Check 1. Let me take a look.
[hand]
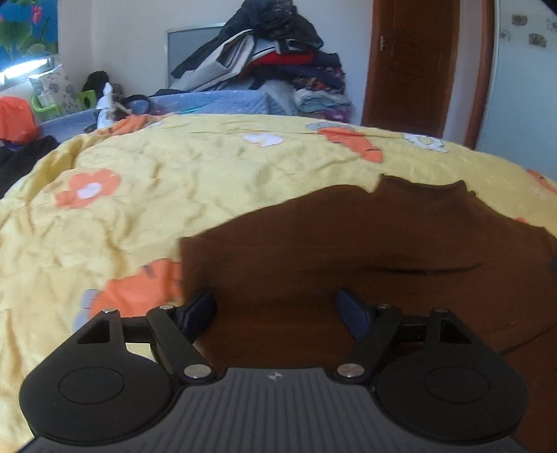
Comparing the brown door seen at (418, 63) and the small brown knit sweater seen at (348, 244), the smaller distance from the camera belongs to the small brown knit sweater.
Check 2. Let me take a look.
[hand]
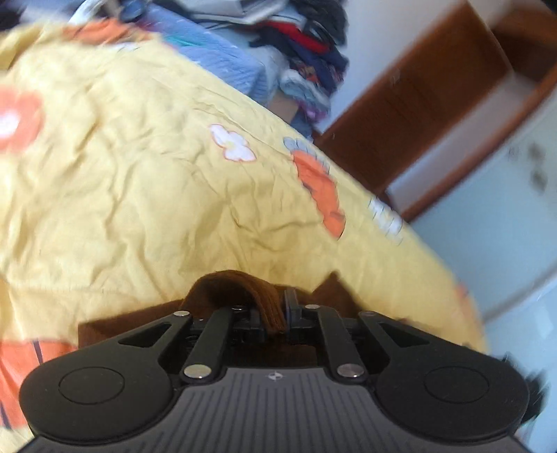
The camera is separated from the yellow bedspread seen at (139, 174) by 192 mm.
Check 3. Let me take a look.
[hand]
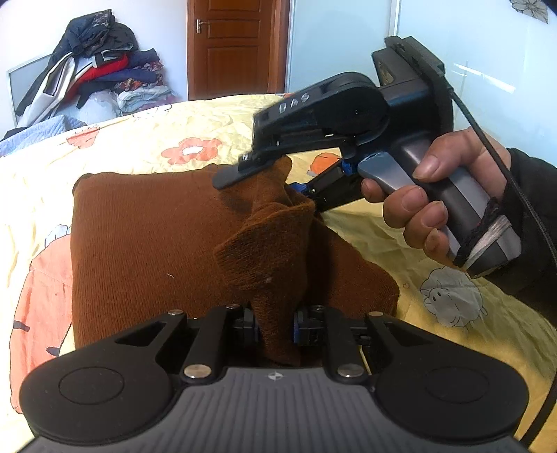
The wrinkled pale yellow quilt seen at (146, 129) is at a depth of 477 mm.
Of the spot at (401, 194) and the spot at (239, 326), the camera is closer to the spot at (239, 326).
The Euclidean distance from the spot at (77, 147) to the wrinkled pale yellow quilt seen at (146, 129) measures 167 mm.
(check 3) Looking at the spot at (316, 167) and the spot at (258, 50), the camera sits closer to the spot at (316, 167).
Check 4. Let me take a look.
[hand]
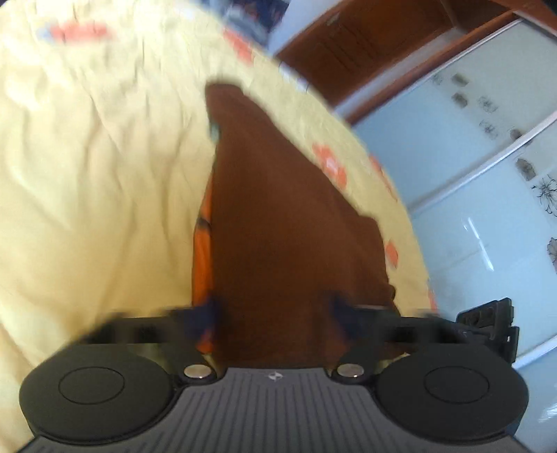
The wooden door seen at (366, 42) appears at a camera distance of 1956 mm.
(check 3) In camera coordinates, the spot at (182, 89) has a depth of 2088 mm.
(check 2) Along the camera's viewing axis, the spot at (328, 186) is 402 mm out.
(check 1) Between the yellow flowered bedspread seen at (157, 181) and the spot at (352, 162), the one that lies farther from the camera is the spot at (352, 162).
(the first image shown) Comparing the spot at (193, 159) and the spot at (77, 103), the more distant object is the spot at (77, 103).
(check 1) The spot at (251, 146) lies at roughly 361 mm from the camera.
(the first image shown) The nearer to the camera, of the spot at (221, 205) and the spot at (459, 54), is the spot at (221, 205).
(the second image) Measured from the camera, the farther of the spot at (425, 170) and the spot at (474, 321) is the spot at (425, 170).
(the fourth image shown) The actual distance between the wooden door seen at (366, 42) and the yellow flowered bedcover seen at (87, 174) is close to 2776 mm.
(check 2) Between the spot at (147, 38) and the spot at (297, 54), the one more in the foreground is the spot at (147, 38).
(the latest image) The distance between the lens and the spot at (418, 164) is 1146 mm.
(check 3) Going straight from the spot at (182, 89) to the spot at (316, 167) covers 2342 mm.
